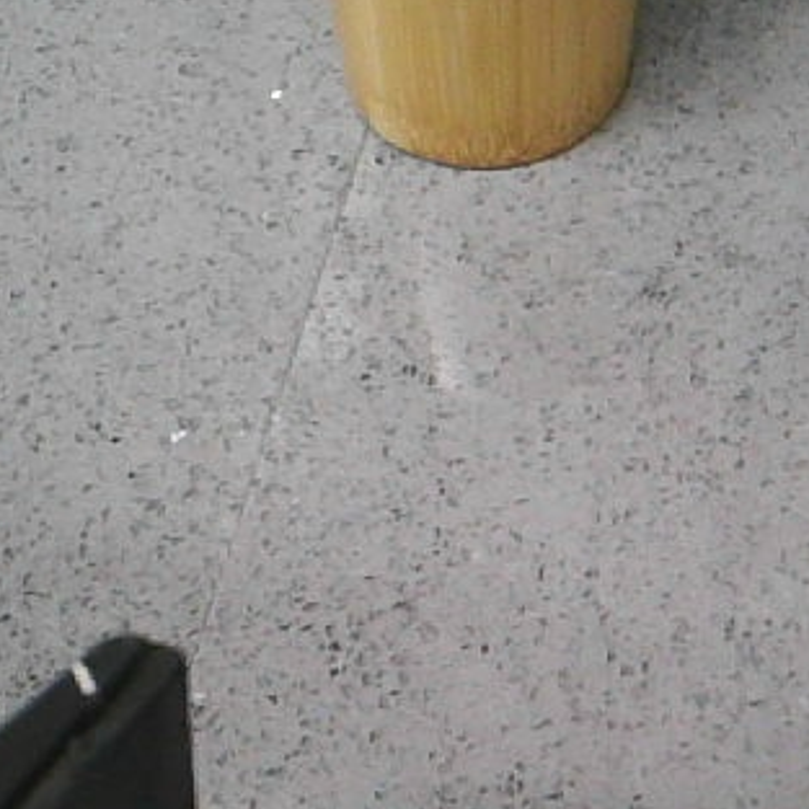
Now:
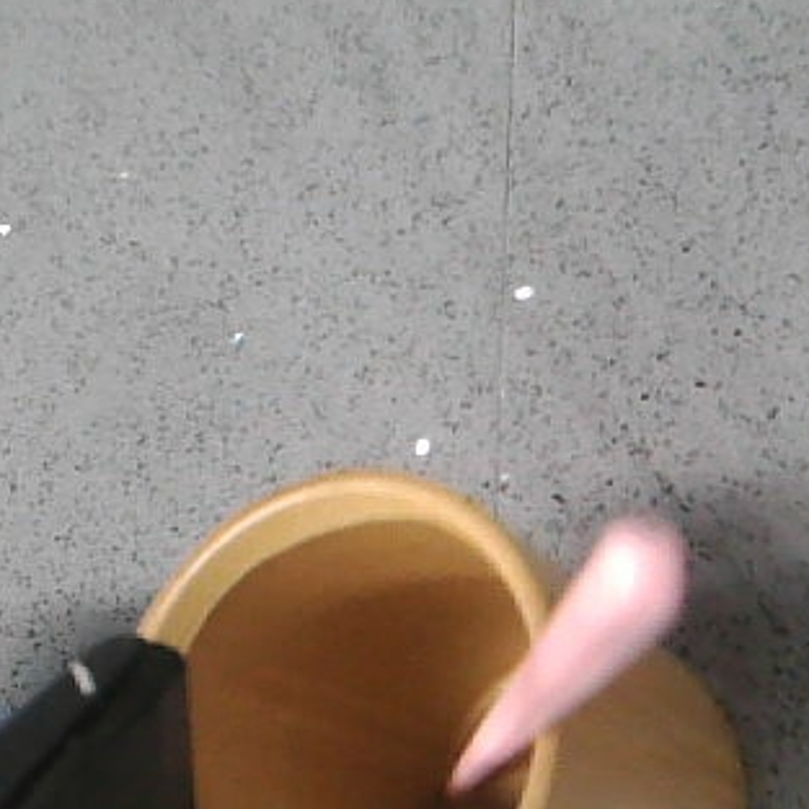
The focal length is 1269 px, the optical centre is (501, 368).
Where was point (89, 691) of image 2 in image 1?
on the gripper
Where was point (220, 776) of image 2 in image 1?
out of view
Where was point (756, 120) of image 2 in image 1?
out of view
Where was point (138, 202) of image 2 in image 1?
out of view
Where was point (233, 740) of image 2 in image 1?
out of view
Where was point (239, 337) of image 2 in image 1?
out of view
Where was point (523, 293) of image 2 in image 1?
out of view
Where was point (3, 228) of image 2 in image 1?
out of view
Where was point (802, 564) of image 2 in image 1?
out of view
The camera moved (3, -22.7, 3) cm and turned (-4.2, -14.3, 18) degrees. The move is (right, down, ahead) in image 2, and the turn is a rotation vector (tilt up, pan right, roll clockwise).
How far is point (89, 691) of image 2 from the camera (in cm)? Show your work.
Match in image 1: it moves with the camera, so can't triangulate
Depth: about 9.9 cm
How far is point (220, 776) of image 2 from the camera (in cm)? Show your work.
Match in image 1: out of view, so can't triangulate
Depth: about 22.6 cm
